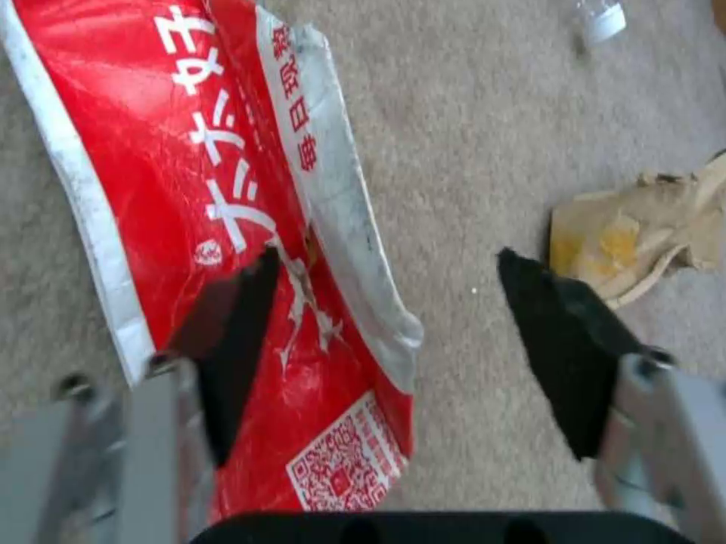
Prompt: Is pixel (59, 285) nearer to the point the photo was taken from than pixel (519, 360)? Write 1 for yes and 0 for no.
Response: 1

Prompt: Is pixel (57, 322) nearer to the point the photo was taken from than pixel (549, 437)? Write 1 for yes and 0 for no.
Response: 1

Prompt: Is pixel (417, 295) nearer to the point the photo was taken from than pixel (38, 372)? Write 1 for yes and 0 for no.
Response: 0

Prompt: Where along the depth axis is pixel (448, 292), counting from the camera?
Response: 245 mm

